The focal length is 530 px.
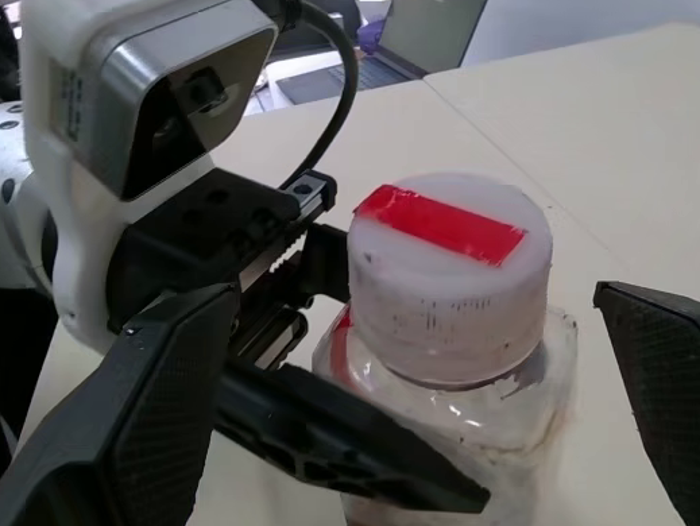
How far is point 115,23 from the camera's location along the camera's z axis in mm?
97

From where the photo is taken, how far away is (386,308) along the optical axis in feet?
0.319

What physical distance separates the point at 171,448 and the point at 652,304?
0.248 ft

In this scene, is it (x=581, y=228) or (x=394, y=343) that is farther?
(x=581, y=228)

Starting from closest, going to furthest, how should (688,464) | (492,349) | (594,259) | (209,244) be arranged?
(688,464) → (492,349) → (209,244) → (594,259)

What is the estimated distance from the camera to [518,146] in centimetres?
49.8

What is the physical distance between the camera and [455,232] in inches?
3.81

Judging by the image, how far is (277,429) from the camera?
109 mm

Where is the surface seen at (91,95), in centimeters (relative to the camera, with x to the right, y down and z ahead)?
(-5.0, -3.2, 10.2)

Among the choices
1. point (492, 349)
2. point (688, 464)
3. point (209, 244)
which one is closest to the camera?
point (688, 464)

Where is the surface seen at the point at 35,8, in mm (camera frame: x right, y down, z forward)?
(-57, -46, 96)

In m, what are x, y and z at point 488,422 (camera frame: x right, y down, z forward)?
(0.027, 0.031, 0.104)

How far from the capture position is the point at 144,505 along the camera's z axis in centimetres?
6.5

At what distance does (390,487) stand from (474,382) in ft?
0.084

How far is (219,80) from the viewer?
0.115 m

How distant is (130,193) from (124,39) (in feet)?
0.129

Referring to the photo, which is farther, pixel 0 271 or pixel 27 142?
pixel 0 271

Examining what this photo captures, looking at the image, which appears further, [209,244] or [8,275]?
[8,275]

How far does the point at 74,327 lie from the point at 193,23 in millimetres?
94

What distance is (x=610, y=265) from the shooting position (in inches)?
13.70

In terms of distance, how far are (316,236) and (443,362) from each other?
0.079m

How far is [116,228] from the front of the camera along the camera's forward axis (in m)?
0.141
